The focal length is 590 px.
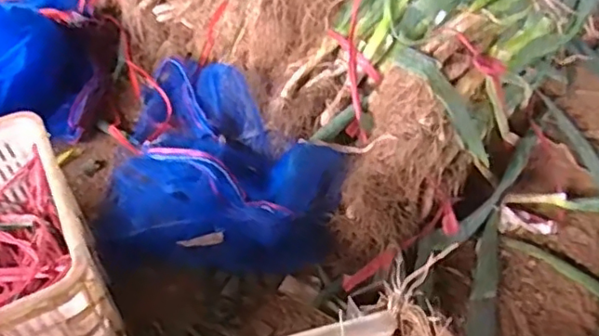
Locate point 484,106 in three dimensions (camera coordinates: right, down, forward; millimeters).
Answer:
(355, -119, 1129)

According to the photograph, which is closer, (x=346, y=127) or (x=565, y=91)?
(x=346, y=127)

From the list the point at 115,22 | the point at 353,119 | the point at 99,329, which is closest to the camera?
the point at 99,329

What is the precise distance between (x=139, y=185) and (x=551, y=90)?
914 mm

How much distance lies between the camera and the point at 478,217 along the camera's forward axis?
1014 millimetres

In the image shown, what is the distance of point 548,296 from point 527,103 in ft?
1.53

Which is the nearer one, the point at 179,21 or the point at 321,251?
the point at 321,251

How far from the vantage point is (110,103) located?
139.0 cm

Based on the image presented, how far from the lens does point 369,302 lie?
545 millimetres

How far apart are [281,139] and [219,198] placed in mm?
182

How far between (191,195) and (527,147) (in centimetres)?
64.6

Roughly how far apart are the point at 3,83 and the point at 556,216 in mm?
1074

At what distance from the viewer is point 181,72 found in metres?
1.31

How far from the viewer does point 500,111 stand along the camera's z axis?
44.61 inches

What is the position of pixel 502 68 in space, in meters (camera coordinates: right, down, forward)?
(0.381, -0.187, 1.101)

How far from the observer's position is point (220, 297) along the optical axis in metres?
0.95

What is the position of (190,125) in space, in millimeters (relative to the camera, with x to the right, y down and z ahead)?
(-234, -91, 1261)

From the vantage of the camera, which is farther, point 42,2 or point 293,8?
point 42,2

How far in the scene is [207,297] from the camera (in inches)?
37.74

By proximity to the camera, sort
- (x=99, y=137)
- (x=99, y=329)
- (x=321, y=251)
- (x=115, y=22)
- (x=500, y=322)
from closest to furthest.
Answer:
(x=99, y=329) < (x=500, y=322) < (x=321, y=251) < (x=99, y=137) < (x=115, y=22)

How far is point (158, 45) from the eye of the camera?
4.638 ft

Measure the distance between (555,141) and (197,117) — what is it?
73.2 cm

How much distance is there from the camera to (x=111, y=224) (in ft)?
3.54
